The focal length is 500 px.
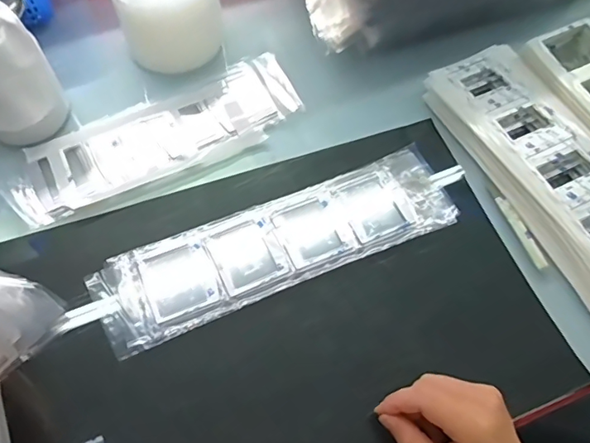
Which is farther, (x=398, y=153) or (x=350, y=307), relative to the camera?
(x=398, y=153)

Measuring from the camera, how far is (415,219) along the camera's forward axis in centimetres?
47.8

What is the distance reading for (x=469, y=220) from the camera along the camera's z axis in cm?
48.6

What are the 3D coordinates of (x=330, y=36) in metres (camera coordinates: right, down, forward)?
(0.037, -0.194, 0.539)

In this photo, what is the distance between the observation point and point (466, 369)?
1.443 ft

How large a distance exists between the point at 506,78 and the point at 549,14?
0.596 ft

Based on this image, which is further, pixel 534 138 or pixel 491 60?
pixel 491 60

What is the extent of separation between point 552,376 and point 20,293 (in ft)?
1.526

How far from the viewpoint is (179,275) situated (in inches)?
17.35

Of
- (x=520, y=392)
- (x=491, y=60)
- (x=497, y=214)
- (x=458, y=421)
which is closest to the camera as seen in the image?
(x=458, y=421)

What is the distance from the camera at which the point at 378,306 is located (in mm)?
455

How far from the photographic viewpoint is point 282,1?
668 millimetres

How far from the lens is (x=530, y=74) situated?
547 millimetres

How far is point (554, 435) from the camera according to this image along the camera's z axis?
0.667 metres

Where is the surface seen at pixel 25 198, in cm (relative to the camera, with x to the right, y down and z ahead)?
(-26.3, -2.2, 47.3)

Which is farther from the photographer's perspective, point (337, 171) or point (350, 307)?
point (337, 171)

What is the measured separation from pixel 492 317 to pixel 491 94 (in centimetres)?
22.8

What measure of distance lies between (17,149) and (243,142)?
0.759 ft

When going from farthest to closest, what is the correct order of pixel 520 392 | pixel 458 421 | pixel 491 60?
pixel 491 60
pixel 520 392
pixel 458 421

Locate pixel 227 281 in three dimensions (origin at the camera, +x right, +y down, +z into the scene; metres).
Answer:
(-0.060, 0.054, 0.441)

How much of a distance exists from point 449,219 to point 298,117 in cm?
34.5

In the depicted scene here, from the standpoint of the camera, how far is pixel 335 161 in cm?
51.7

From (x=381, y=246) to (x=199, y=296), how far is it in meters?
0.172
